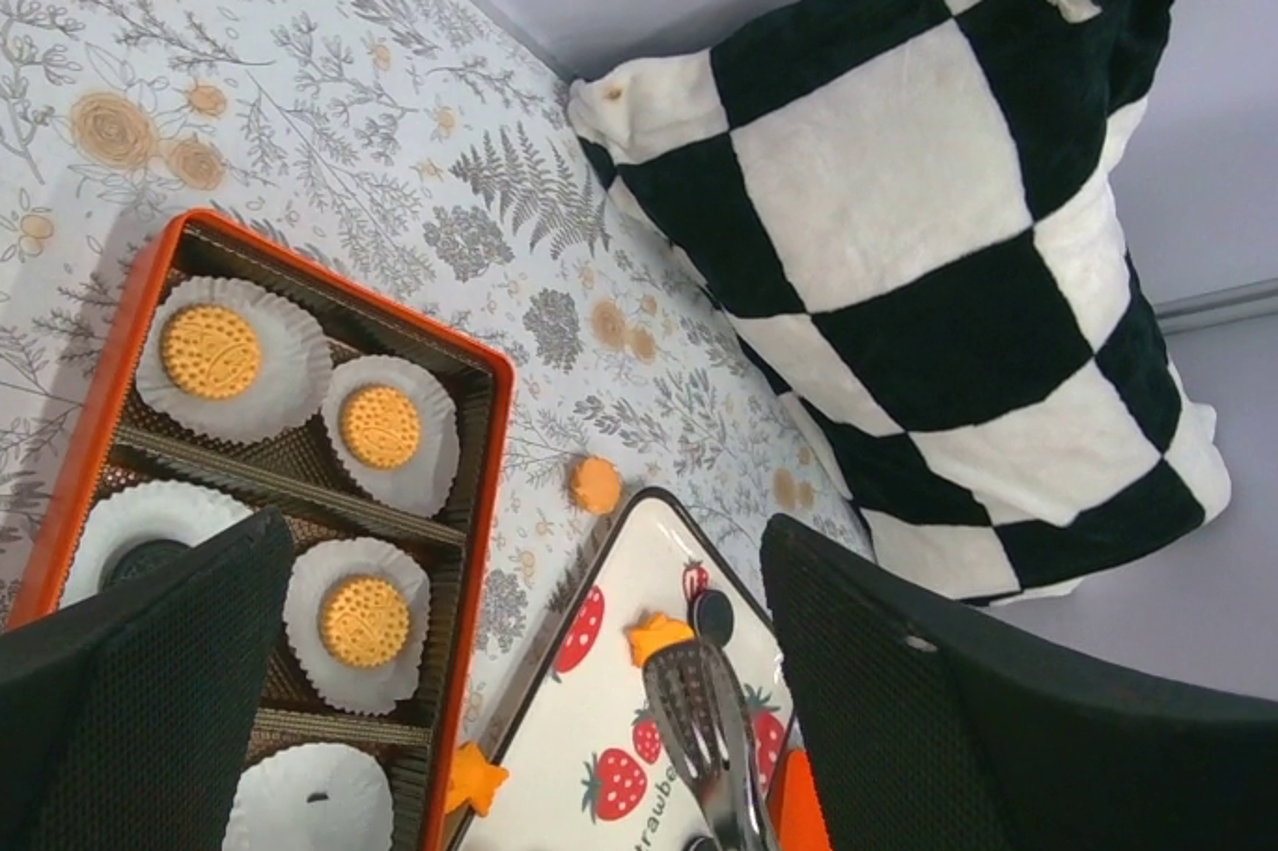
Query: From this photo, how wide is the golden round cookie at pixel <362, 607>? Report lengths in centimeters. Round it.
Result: 5 centimeters
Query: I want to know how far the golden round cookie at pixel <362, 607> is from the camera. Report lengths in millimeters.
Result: 426 millimeters
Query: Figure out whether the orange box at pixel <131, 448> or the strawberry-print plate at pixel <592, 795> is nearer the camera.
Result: the orange box
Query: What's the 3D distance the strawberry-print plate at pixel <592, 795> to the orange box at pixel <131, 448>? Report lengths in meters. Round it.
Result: 0.37 meters
